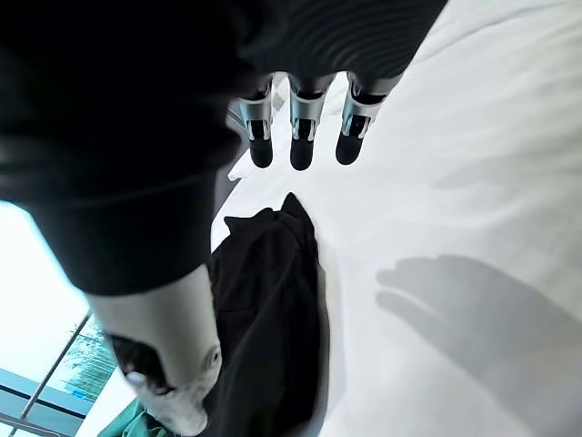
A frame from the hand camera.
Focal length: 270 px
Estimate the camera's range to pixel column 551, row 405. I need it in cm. 10.2 centimeters, roughly.
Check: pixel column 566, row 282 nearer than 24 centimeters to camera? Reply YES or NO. YES.
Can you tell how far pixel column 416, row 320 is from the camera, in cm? Approximately 16.1 centimeters.
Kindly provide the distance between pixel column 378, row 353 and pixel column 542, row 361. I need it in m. About 0.078 meters.
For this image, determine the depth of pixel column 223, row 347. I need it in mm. Roughly 282 millimeters from the viewpoint.
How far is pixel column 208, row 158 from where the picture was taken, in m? It's roughly 0.056 meters from the lens.
